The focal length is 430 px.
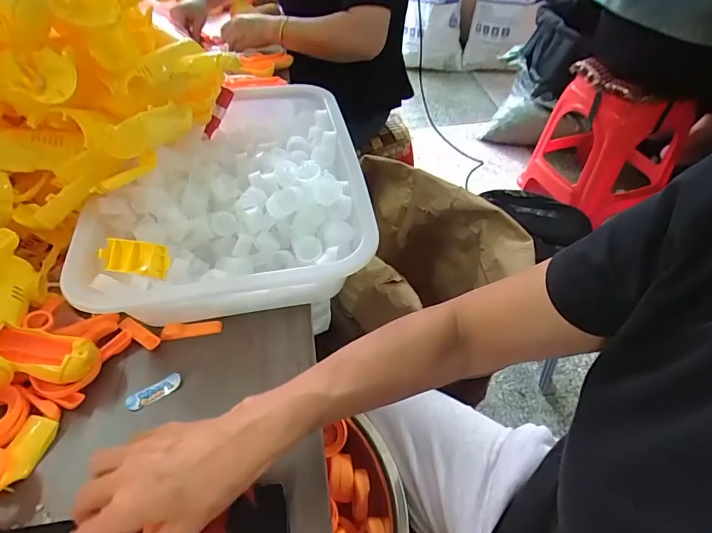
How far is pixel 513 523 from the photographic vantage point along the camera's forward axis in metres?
0.387

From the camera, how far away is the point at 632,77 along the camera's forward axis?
1252 millimetres

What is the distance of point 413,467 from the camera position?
0.508m

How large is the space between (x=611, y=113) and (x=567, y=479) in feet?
4.317

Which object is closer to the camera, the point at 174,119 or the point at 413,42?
the point at 174,119

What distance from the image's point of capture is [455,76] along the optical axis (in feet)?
7.422

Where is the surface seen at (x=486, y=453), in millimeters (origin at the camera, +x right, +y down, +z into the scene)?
(149, 213, 487)

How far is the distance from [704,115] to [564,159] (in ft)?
1.580

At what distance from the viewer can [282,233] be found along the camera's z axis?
48.7cm

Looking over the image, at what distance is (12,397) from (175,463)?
22.5 centimetres

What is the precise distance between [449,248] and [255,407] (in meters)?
0.576

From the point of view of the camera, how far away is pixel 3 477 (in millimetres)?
346

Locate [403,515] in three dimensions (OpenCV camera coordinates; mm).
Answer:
(56, 298, 511)

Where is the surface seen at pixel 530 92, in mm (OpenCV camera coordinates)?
(705, -705, 1729)

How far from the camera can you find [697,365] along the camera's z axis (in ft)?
0.688

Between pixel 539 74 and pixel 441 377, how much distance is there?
1.743m

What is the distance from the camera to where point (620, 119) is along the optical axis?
1.270m

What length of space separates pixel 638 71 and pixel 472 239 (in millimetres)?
931

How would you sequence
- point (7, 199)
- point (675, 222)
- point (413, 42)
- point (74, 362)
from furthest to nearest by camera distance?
point (413, 42) > point (7, 199) > point (74, 362) > point (675, 222)

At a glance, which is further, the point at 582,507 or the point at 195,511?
the point at 195,511

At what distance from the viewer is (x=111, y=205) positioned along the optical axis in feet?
1.469

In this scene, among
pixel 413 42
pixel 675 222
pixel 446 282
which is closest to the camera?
pixel 675 222
